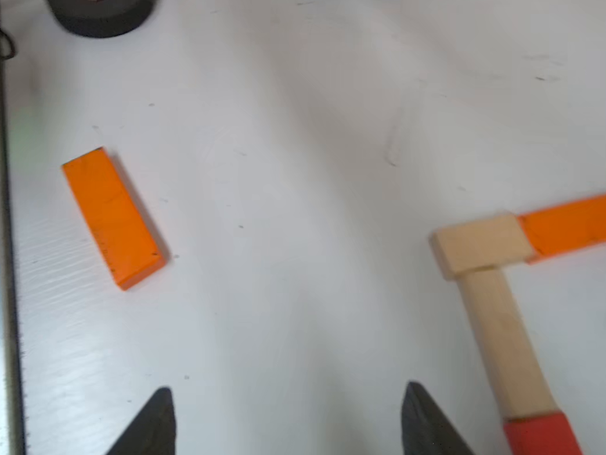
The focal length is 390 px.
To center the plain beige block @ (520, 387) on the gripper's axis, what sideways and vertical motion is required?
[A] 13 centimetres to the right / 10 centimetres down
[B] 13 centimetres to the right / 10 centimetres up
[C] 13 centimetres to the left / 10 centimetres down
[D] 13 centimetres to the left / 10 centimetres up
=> A
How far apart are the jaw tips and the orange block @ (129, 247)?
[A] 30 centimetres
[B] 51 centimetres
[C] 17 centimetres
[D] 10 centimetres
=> C
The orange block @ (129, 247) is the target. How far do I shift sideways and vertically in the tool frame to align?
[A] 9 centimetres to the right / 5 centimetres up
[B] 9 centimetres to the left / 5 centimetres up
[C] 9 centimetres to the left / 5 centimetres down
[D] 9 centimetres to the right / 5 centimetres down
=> C
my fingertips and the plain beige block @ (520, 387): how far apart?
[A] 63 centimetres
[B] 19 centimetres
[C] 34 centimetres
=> B
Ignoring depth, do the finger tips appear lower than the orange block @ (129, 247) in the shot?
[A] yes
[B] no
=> A
